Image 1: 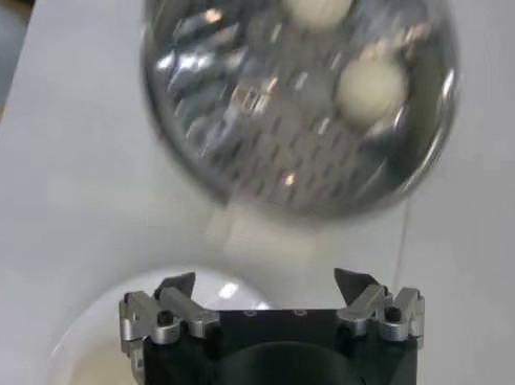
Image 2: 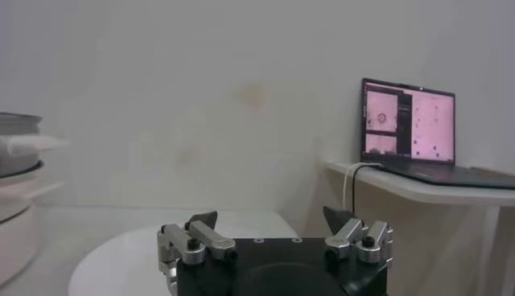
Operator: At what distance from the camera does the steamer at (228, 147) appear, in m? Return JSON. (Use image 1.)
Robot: {"answer_m": 0.333}
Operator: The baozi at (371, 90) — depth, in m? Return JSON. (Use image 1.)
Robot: {"answer_m": 0.357}
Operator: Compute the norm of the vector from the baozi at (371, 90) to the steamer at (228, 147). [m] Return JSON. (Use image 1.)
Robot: {"answer_m": 0.158}
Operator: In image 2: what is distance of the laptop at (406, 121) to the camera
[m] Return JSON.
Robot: {"answer_m": 0.823}
